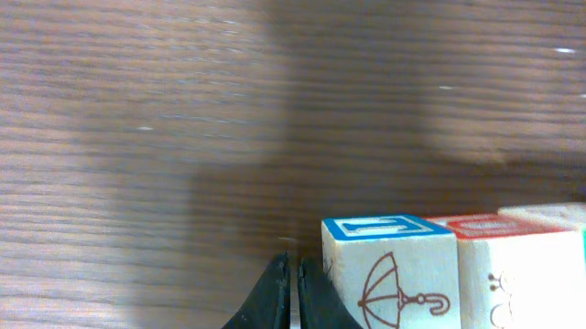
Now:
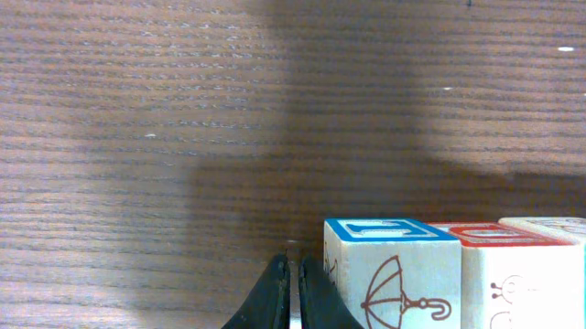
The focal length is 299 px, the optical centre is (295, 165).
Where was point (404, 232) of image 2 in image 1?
[399, 228]
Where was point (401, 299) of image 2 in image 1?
[398, 295]
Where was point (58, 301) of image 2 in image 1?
[46, 295]
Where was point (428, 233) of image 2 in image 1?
[423, 228]
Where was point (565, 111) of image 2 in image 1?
[564, 112]
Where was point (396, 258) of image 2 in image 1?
[390, 254]
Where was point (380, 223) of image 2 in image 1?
[377, 220]
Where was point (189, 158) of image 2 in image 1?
[184, 153]
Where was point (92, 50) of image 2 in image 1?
[88, 42]
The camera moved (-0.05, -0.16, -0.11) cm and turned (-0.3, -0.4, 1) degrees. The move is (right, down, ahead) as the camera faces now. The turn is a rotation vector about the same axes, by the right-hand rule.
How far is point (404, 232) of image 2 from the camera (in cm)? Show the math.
Same point in image 1: (399, 228)
Lens distortion: small
With the camera's turn undone = (399, 228) rotated by (0.3, 0.4, -1) degrees = (402, 225)
Shift in y = 225 − 232 = -7 px, too small to triangulate
Estimated depth ≈ 8.4 cm
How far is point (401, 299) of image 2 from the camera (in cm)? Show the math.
Same point in image 1: (398, 295)
Lens distortion: small
With the camera's turn undone = (398, 295) rotated by (0.3, 0.4, -1) degrees = (402, 292)
Shift in y = 292 − 299 = -7 px, too small to triangulate
Estimated depth ≈ 7.4 cm
